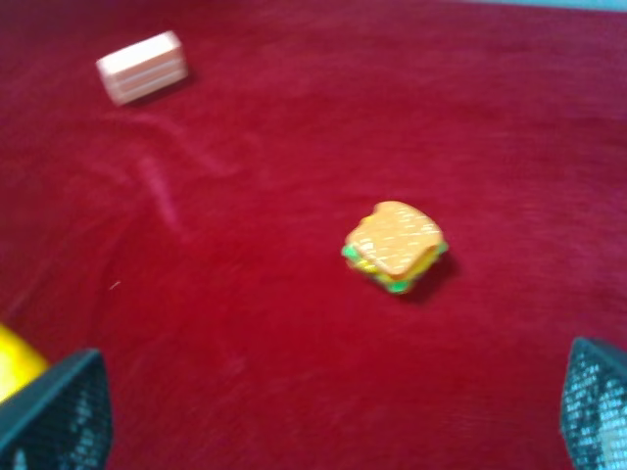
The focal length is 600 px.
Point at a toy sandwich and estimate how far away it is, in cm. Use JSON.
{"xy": [395, 244], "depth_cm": 40.5}
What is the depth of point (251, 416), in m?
0.374
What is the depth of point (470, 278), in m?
0.419
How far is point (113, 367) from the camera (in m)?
0.399
